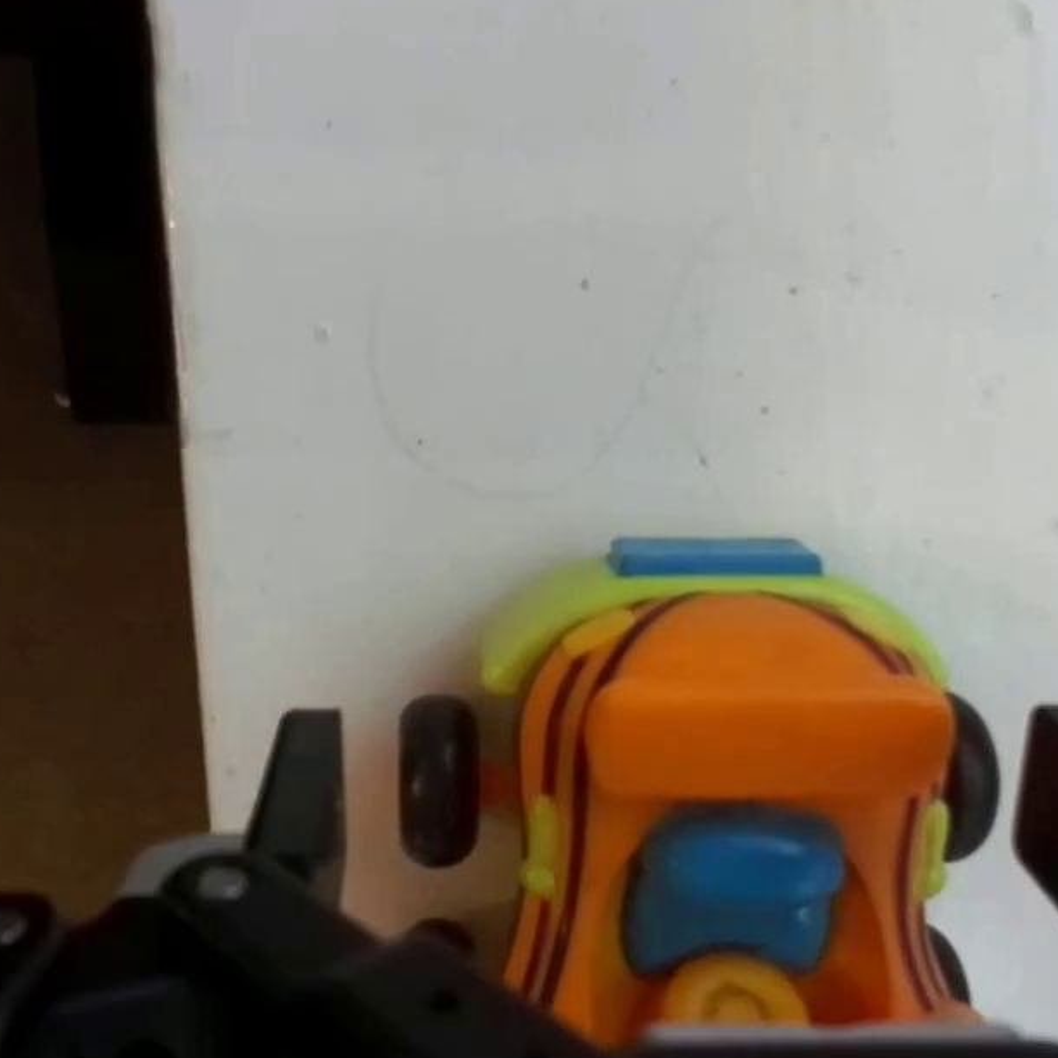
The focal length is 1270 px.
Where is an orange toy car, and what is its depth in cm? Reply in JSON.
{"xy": [746, 782], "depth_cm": 16.1}
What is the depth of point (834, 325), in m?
0.203
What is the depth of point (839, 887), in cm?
16.5
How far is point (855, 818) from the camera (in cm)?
16.6
